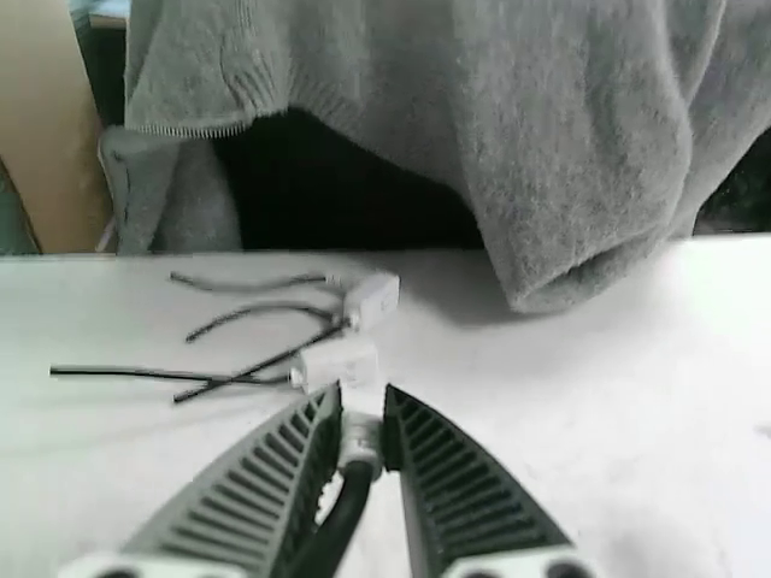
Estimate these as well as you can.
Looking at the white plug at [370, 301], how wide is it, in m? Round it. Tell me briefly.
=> 0.03m, roughly.
